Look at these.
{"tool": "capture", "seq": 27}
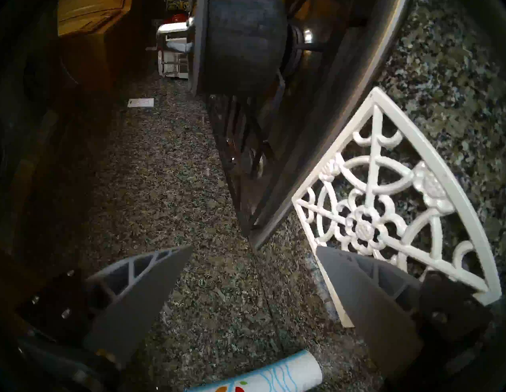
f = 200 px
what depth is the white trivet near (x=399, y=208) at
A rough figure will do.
148 millimeters
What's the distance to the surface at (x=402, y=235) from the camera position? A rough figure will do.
130 millimeters
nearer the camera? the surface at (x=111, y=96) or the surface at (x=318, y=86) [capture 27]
the surface at (x=318, y=86)
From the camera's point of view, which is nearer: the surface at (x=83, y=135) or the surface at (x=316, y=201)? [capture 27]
the surface at (x=316, y=201)
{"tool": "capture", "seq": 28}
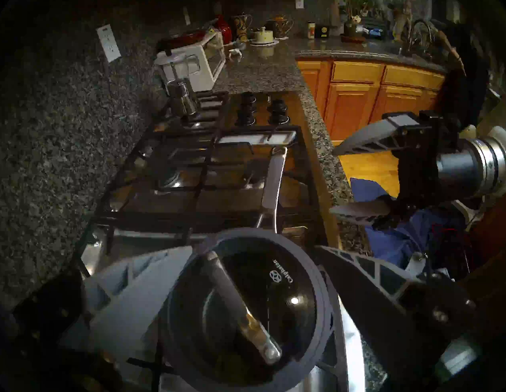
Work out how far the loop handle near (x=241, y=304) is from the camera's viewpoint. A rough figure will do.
120 millimeters
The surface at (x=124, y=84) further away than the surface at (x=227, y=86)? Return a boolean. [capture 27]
true
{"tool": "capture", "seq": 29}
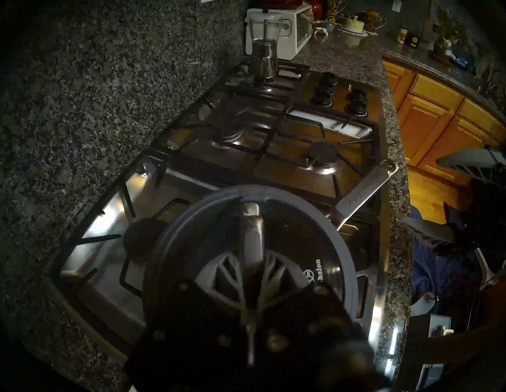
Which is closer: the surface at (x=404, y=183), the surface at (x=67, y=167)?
the surface at (x=67, y=167)
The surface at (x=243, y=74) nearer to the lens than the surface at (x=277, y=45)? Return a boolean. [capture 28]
true
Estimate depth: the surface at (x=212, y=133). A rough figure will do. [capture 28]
540 millimeters
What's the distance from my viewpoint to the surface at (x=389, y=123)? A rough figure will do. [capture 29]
502 millimeters
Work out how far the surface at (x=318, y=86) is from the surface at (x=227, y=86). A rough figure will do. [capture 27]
113 millimeters
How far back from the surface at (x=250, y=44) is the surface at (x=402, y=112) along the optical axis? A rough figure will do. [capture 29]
463 millimeters
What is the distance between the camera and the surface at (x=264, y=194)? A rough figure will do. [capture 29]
147 millimeters
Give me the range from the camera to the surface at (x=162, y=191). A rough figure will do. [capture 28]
413 millimeters
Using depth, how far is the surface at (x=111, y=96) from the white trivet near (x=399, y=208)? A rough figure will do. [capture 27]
1099 millimeters
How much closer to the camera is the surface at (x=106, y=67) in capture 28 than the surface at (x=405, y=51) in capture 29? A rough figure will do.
606 millimeters
